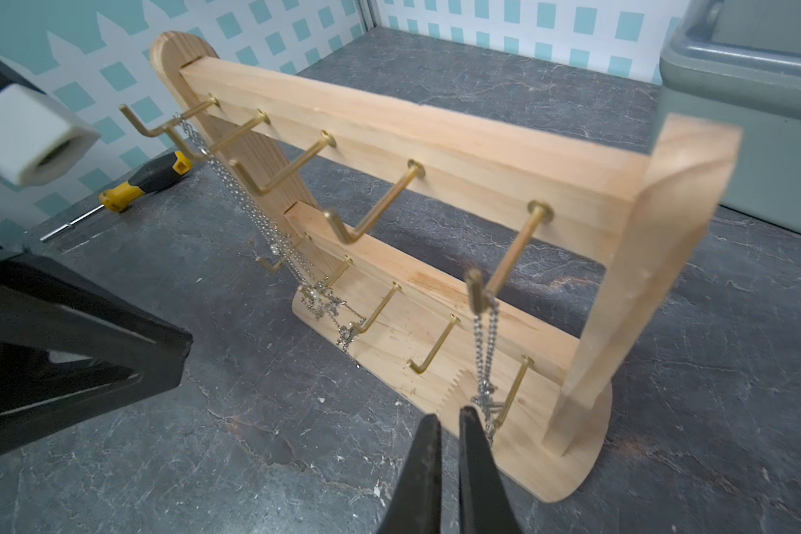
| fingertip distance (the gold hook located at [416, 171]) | 7.4 cm |
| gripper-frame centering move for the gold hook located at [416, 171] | left 1.0 cm, up 6.4 cm |
